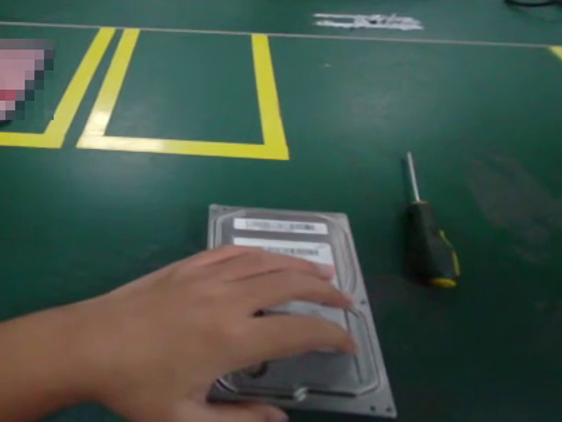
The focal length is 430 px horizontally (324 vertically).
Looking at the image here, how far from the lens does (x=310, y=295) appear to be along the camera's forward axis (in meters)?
0.29

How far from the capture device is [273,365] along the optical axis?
28.7 centimetres

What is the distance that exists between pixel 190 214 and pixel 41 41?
375mm

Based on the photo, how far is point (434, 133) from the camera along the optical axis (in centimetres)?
45.5

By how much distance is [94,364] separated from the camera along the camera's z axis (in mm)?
236

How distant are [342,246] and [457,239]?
10.4 centimetres

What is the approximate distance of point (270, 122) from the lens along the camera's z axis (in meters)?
0.43

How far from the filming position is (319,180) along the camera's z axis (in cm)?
39.9

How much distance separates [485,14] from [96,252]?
0.69m

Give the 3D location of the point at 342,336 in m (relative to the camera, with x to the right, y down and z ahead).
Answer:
(0.027, 0.081, 0.279)

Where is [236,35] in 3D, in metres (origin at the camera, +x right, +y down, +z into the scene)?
(-0.049, -0.298, 0.514)

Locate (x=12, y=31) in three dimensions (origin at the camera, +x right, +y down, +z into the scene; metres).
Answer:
(-0.344, -0.298, 0.449)

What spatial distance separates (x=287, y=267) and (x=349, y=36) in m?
0.44

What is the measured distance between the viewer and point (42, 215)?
0.33m

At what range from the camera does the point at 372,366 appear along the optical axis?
29.8 cm

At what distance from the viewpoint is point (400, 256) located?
37.1cm
